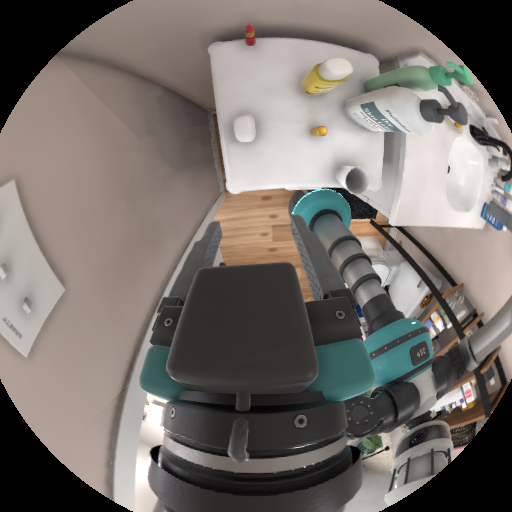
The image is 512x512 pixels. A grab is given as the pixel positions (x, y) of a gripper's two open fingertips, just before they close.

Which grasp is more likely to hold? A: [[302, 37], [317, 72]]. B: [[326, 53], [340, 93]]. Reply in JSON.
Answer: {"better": "B", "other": "finger_hits_object"}

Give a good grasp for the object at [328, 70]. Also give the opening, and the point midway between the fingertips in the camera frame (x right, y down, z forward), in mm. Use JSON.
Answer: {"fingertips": [[318, 52], [335, 94]], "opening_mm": 77, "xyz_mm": [99, -255, 122]}

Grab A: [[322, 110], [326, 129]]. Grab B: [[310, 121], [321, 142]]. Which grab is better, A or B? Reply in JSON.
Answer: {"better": "B", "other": "finger_hits_object"}

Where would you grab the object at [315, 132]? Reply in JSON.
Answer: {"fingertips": [[312, 122], [318, 142]]}

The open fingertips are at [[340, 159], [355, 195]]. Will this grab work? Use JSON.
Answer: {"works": true}

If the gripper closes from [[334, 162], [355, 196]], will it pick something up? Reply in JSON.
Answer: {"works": true}

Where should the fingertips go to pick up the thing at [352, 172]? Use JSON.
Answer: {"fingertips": [[343, 194], [355, 159]]}

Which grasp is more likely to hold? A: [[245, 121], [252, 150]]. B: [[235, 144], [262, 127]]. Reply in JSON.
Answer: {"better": "B", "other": "finger_hits_object"}

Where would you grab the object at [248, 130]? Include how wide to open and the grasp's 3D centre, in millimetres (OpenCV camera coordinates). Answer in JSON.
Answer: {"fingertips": [[229, 129], [261, 128]], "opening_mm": 57, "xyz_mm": [-19, -225, 244]}

